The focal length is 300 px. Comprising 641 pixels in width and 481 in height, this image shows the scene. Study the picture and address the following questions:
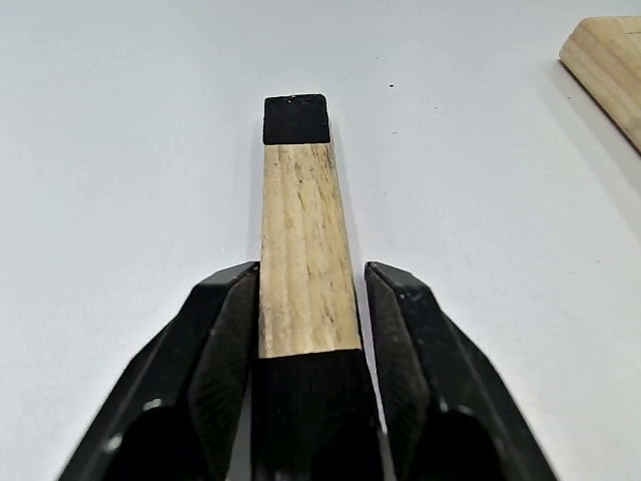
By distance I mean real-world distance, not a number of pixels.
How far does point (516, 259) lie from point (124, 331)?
0.428 feet

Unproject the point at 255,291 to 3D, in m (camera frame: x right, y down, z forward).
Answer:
(-0.018, 0.010, 0.087)

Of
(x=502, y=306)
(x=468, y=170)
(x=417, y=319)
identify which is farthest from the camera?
(x=468, y=170)

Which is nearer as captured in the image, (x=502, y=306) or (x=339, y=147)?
(x=502, y=306)

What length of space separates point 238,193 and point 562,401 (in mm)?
122

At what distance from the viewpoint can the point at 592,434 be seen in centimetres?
7.9

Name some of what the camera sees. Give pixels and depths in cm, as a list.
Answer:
- loose crossbar (300, 242): 9.3 cm

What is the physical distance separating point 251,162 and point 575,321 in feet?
0.413

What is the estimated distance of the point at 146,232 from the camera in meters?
0.110

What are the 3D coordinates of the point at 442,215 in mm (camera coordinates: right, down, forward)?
(46, -15, 113)

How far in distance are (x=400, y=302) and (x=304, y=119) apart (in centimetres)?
8.3

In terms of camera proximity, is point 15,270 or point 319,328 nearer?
point 319,328

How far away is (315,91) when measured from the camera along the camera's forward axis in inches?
5.65

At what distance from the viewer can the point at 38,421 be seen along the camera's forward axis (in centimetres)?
8.2

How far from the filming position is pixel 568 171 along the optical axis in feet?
0.405

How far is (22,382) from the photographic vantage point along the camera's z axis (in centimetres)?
8.7

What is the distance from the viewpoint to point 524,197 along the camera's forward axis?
117 mm

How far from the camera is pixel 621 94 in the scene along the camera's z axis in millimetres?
129
